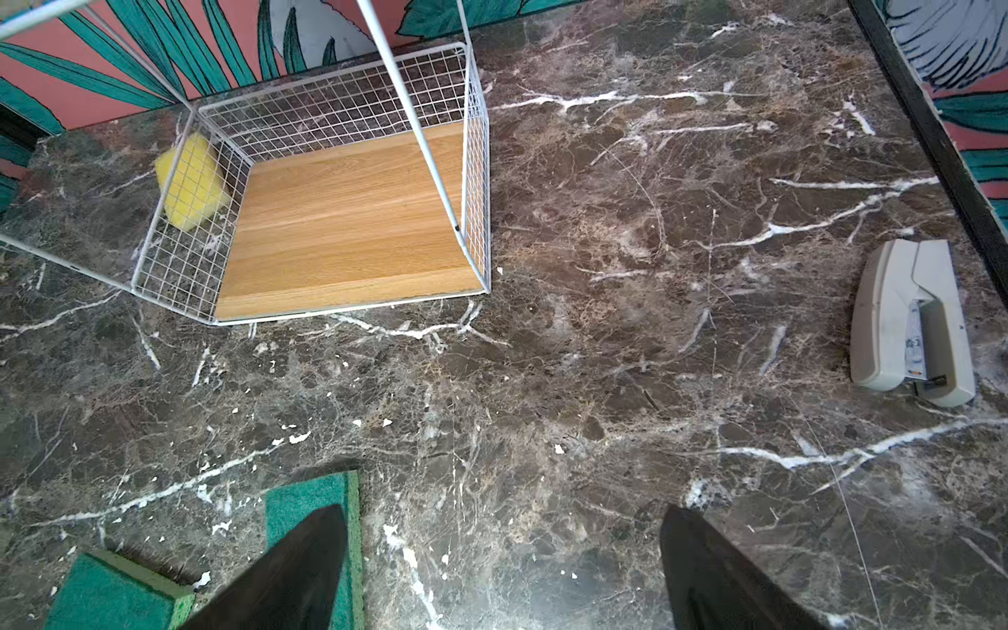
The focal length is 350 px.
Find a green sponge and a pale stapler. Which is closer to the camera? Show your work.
Green sponge: pixel (113, 594), depth ≈ 29.0 cm
Pale stapler: pixel (908, 326), depth ≈ 23.7 cm
Comparison: 23.7 < 29.0
Closer: pale stapler
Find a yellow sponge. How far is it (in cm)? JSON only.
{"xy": [197, 195], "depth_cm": 42.5}
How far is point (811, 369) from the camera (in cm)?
26.2
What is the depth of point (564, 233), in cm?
33.7
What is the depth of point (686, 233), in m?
0.313
